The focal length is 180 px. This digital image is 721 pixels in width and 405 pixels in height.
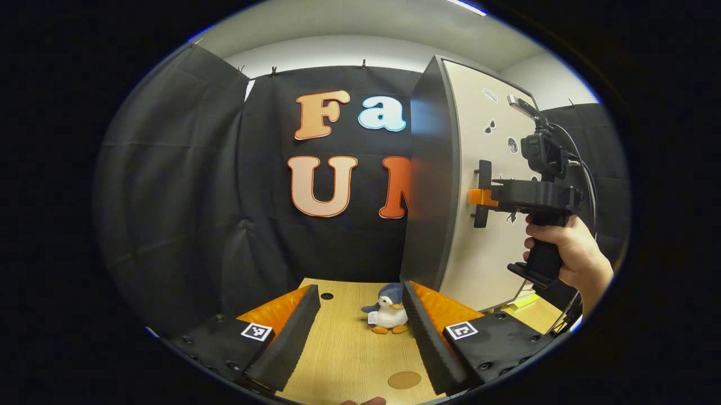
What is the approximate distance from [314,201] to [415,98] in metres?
0.68

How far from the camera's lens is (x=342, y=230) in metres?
0.87

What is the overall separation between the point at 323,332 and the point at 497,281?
597 mm

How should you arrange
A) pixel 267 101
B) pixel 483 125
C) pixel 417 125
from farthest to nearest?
pixel 267 101
pixel 417 125
pixel 483 125

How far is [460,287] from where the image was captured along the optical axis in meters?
0.36

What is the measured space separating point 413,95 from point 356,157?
0.41 metres

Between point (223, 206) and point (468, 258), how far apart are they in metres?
0.98

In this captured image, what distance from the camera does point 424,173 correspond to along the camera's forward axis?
52.0 centimetres

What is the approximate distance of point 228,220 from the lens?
0.71 metres

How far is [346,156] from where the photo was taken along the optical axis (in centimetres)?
82.0

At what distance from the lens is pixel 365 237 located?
34.35 inches

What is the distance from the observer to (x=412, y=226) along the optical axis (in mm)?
626

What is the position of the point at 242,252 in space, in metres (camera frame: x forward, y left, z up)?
(0.752, 0.619, -0.276)

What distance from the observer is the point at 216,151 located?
2.029 ft

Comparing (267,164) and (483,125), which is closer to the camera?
(483,125)

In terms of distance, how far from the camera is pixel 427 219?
0.48 meters

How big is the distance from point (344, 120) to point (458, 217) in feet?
2.52

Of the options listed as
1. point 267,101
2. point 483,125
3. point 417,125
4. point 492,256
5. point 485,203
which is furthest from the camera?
point 267,101

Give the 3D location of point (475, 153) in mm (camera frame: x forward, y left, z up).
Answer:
(320, -239, 126)

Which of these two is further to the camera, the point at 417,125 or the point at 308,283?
the point at 308,283

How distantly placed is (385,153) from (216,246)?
950 millimetres

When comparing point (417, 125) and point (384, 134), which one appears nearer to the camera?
point (417, 125)

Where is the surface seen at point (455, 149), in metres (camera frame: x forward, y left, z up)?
(0.326, -0.191, 0.130)
